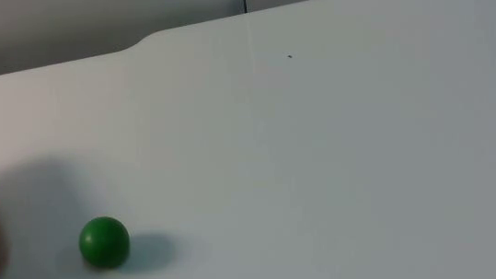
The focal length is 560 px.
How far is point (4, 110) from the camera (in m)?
0.67
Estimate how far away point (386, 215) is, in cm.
49.2
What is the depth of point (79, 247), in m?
0.49
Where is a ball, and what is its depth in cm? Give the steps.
Position in the image: (104, 242)
Endpoints: (104, 216), (104, 269)
Size in pixels = 269 - 216 = 53 px
True size ≈ 4.6 cm
Depth = focal length · true size / size in pixels = 560 · 4.6 / 53 = 48.6 cm
